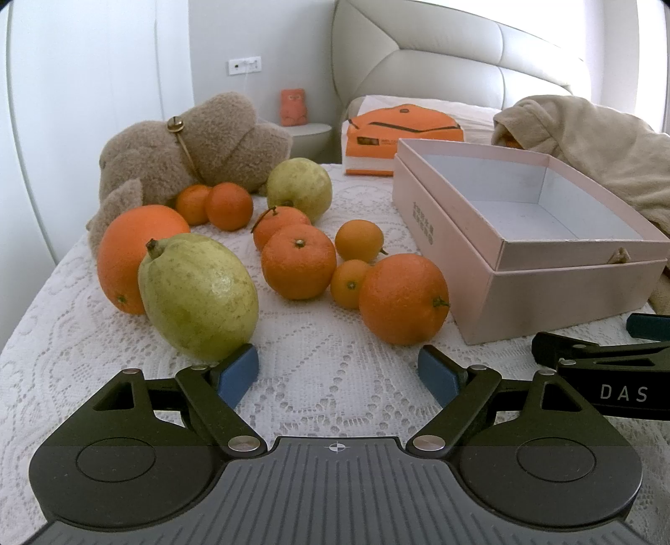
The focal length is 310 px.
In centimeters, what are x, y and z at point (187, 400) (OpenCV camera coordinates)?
(-4.2, 3.5, 7.8)

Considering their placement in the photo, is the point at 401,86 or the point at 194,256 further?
the point at 401,86

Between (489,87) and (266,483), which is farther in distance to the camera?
(489,87)

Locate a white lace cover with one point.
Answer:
(318, 377)

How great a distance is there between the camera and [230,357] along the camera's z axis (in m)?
0.121

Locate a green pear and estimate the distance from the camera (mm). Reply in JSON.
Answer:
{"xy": [197, 295], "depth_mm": 124}

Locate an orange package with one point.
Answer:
[401,134]

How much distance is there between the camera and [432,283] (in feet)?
0.481

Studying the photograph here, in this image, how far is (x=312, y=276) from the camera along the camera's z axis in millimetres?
178

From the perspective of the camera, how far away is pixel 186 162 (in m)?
0.273

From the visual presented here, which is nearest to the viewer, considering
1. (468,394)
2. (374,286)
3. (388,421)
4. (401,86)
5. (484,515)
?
(484,515)

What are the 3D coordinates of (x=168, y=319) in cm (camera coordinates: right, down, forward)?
(-7.4, 1.9, 12.4)

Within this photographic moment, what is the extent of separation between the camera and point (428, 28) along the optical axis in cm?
111.9

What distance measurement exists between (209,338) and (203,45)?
1688mm

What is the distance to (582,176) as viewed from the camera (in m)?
0.239

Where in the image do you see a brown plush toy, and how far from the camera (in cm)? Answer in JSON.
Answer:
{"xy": [189, 146], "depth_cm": 26.6}

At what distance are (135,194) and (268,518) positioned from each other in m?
0.274

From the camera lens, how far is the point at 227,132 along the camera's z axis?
27.3cm

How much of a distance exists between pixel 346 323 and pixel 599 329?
18.2 cm

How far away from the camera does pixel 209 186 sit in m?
0.308

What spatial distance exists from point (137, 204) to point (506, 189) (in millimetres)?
381

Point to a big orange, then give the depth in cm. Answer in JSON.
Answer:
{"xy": [133, 255], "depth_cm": 15.2}
